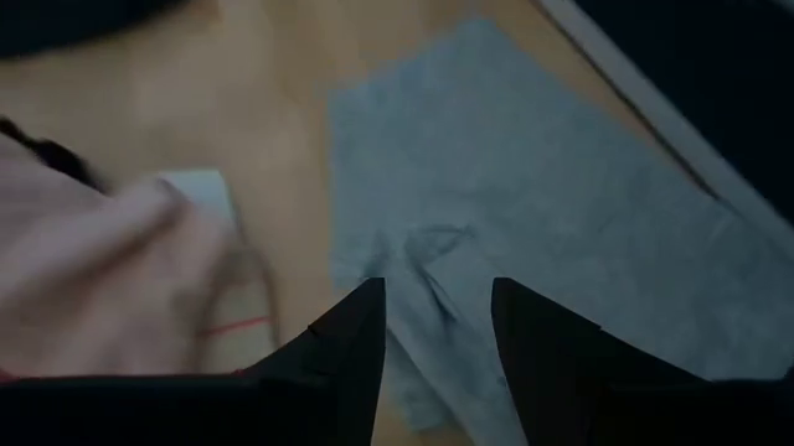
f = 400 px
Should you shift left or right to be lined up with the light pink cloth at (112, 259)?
Left
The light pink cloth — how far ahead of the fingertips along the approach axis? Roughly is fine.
~4 cm
